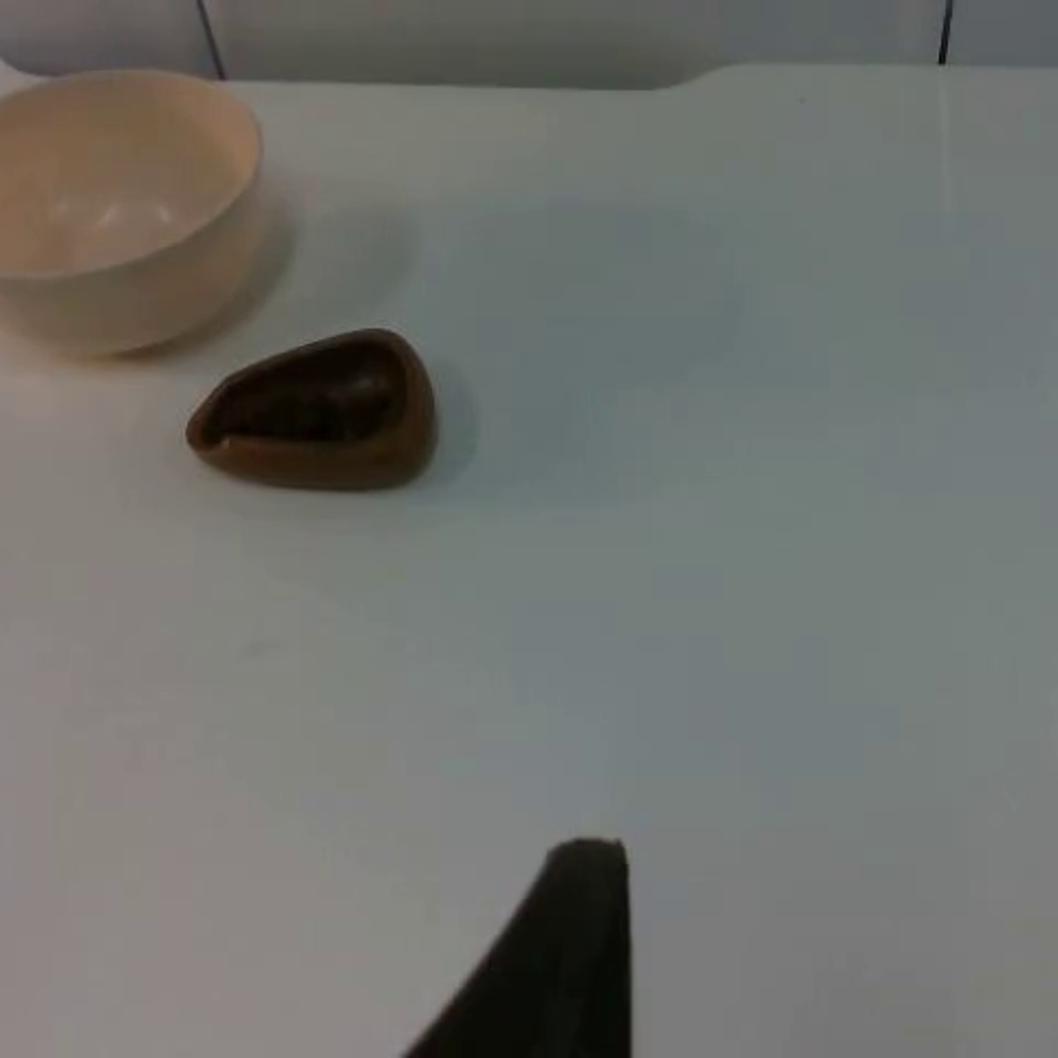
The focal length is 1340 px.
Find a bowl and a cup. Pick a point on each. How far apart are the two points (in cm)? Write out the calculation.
Bowl: pixel (104, 197), depth ≈ 62.6 cm
Cup: pixel (316, 413), depth ≈ 53.4 cm
Difference in the image plane ≈ 16.4 cm
Depth difference = 62.6 - 53.4 = 9.2 cm
Total distance = √(difference in the image plane² + depth difference²) = √(16.4² + 9.2²) = 18.8 cm
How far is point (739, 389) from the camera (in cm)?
56.6
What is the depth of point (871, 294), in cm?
60.5
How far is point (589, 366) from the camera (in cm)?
57.8
